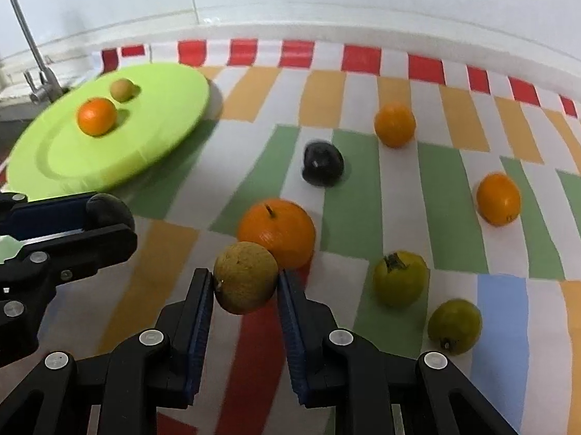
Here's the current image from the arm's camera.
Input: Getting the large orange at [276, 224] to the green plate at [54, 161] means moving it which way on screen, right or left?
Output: Left
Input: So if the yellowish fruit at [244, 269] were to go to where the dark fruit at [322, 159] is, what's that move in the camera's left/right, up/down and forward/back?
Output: 4.8 centimetres to the right / 4.8 centimetres up / 8.3 centimetres forward
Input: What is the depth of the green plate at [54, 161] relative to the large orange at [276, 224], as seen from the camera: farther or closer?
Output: Farther
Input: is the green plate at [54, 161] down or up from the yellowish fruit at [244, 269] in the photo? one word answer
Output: Up
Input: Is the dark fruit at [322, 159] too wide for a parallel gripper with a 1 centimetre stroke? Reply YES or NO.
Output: YES
